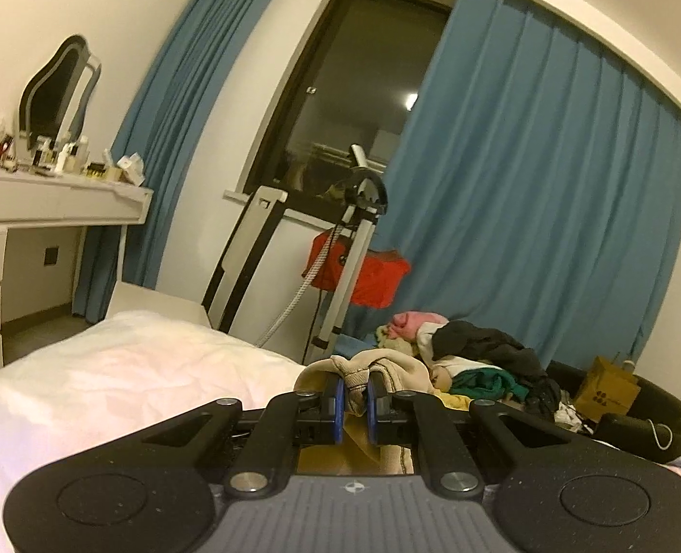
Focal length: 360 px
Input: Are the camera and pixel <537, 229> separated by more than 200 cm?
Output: nope
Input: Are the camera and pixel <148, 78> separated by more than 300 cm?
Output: nope
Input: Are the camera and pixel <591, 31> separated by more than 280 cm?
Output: nope
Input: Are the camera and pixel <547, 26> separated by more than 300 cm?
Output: nope
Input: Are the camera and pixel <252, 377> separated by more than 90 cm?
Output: nope
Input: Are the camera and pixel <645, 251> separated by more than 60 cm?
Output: yep
